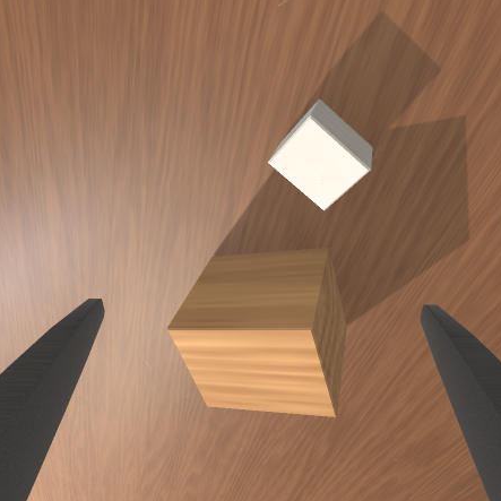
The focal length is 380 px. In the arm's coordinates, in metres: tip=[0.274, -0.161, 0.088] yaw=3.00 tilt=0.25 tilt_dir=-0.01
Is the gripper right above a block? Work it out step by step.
Block: pixel (265, 333)
Where the gripper would land: (299, 207)
Gap right in the picture ≈ -0.002 m
Gap up in the picture ≈ -0.026 m
Picture right, in the arm's axes = (cos(yaw), sin(yaw)) = (cos(3.00), sin(3.00)) = (-0.990, 0.141)
Picture up, in the arm's axes = (-sin(yaw), cos(yaw)) = (-0.141, -0.990)
Move = gap right * picture right + gap up * picture up = -0.002 * (-0.990, 0.141) + (-0.026) * (-0.141, -0.990) = (0.006, 0.025) m
New position = tip + move = (0.274, -0.161) + (0.006, 0.025) = (0.280, -0.136) m
Distance to move = sqrt(0.006^2 + 0.025^2) = 0.026 m
Lined up (within 0.02 m)? 0.026 >= 0.02, so no
